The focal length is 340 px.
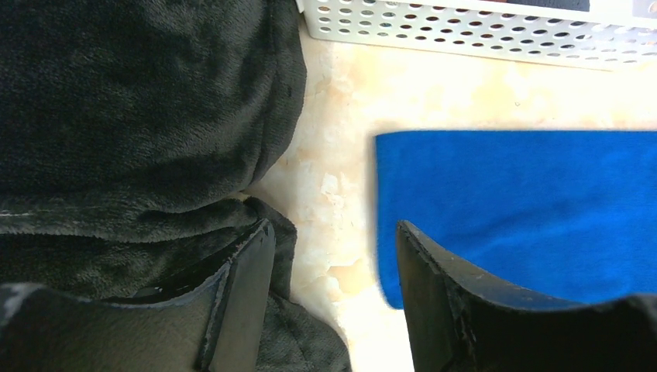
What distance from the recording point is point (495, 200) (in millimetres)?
274

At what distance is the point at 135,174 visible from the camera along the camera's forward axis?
0.425 feet

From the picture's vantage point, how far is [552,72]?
280 mm

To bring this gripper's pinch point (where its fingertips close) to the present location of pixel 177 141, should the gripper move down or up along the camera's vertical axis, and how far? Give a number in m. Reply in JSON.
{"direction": "up", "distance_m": 0.039}

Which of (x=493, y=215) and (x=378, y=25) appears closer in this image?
(x=378, y=25)

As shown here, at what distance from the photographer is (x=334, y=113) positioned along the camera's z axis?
0.281 m

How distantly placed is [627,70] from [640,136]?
2.20 inches

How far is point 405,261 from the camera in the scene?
0.129 m

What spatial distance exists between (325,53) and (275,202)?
133mm

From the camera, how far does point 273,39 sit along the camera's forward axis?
207 mm

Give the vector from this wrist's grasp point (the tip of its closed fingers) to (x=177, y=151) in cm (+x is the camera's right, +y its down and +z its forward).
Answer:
(-7.1, -3.5, 0.2)

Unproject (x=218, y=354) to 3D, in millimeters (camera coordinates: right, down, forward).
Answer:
(-27, 39, 78)

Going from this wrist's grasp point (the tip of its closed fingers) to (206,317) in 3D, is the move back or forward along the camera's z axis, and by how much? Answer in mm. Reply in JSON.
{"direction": "back", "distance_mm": 78}

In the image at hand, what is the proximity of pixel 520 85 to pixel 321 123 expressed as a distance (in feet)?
0.559

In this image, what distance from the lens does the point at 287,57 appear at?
8.53 inches

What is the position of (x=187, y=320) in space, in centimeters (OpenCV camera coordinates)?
(-2.7, 2.5, 6.2)

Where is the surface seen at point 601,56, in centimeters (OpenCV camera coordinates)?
(20.3, -9.9, 25.1)

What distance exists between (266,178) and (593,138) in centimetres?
27.5

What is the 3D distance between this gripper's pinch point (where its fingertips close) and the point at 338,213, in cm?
13.0

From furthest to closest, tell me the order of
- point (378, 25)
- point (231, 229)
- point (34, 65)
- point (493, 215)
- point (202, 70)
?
point (493, 215), point (378, 25), point (231, 229), point (202, 70), point (34, 65)

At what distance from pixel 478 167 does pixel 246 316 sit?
233mm

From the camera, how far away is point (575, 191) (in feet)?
0.896

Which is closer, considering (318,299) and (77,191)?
(77,191)

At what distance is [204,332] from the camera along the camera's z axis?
7.0cm

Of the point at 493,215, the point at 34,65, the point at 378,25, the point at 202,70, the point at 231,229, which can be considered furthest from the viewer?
the point at 493,215

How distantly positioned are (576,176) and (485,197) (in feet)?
0.254
